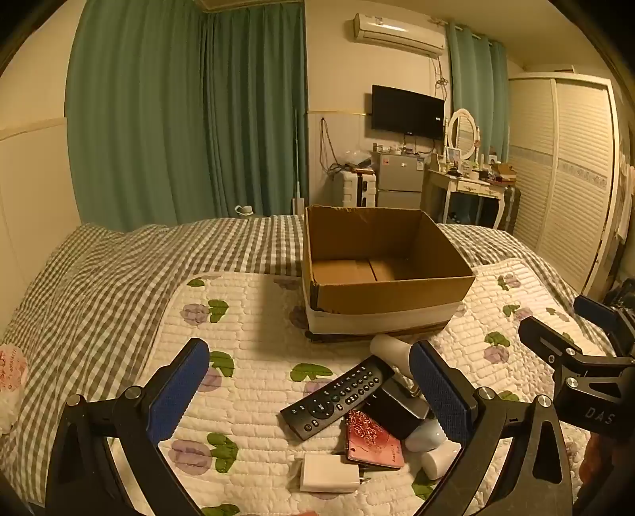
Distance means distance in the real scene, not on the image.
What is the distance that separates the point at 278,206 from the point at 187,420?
7.328ft

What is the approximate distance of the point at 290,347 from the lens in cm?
30.7

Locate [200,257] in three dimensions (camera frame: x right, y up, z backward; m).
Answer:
(-0.208, 0.027, -0.441)

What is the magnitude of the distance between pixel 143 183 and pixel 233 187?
3.832 ft

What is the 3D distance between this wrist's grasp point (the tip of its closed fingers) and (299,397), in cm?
16.0

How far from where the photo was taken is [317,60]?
1.571 metres

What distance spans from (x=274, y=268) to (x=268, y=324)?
0.128 m

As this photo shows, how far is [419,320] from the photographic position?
29.5 cm

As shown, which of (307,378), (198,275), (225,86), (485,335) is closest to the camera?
(307,378)

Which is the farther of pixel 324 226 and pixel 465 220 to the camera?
pixel 465 220

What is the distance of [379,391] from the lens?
0.768 ft

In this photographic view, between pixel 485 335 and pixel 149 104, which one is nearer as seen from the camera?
pixel 485 335

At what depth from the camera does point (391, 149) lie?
1.733 metres

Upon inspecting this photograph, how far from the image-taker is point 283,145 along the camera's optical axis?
2006 millimetres

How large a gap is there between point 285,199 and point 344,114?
982 mm

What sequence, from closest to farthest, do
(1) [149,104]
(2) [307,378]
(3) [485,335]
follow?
(2) [307,378] → (3) [485,335] → (1) [149,104]

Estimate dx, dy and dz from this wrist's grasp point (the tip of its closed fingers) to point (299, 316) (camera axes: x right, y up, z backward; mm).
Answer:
(-11, -31, -220)

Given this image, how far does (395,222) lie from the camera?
409mm

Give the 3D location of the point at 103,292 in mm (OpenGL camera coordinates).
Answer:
(-343, -36, -304)

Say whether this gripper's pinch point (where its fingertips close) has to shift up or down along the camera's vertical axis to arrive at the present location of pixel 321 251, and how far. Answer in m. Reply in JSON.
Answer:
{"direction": "up", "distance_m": 0.070}

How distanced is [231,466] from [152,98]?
1646mm

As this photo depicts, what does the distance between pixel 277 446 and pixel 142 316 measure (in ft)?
0.831

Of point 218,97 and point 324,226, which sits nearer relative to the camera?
point 324,226

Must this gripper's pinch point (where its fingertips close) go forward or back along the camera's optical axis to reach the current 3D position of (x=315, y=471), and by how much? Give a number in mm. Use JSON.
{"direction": "forward", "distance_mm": 36}

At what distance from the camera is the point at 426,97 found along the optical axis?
1.633 meters

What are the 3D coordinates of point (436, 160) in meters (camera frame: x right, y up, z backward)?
(1.159, 0.997, -1.827)

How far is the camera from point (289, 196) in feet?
7.347
